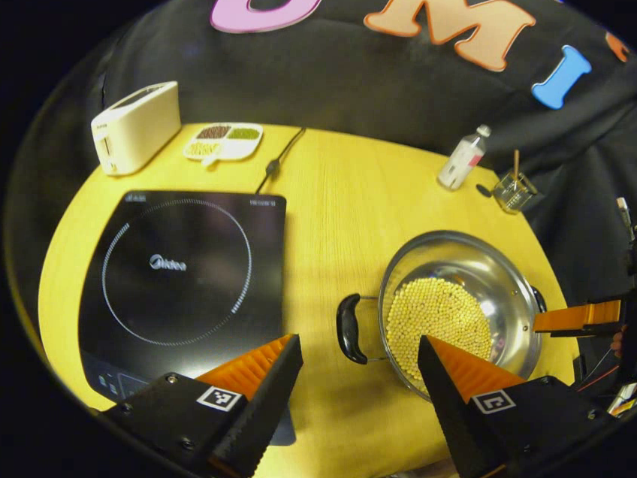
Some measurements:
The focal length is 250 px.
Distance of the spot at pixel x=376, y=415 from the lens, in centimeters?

Somewhere near 19.7 cm.

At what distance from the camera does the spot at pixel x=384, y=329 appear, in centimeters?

Depth: 20.0 cm.

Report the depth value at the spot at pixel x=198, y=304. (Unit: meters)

Its depth is about 0.218 m.

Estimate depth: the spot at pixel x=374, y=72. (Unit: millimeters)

388 mm or so.

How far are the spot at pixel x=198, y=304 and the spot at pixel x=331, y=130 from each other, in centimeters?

It's about 52.0 cm.

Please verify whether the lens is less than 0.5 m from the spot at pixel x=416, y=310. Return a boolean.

true

